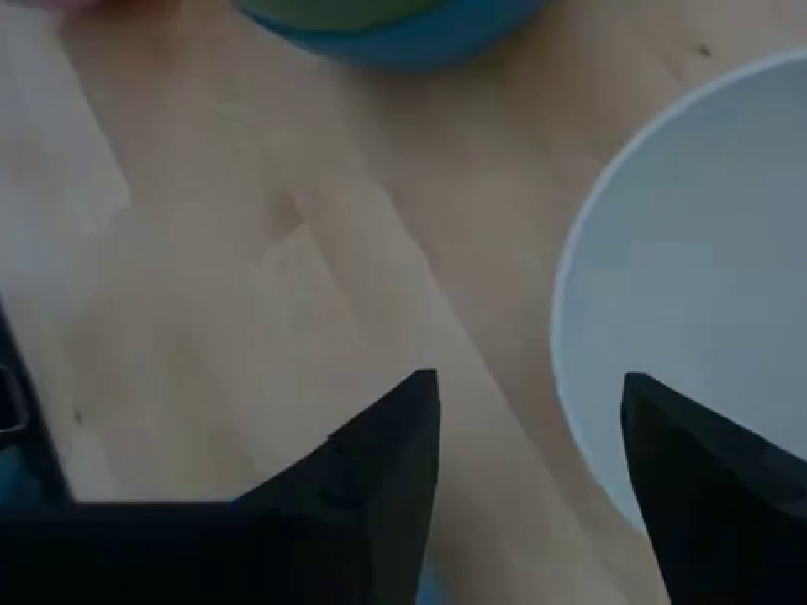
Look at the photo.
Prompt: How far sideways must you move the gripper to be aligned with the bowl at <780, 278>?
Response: right: 4.2 inches

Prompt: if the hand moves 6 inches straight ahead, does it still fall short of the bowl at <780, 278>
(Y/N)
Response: N

